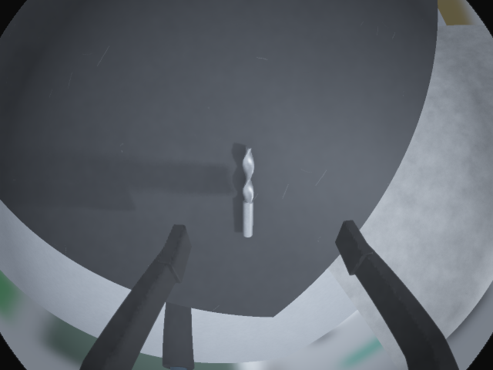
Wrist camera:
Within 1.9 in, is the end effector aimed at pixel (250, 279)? No
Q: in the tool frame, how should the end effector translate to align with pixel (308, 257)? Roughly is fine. Right by 2 in; down by 3 in
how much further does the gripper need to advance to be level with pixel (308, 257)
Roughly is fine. 2 in
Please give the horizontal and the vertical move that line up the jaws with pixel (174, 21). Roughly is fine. Left by 2 in; up by 5 in
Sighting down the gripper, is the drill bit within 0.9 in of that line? Yes
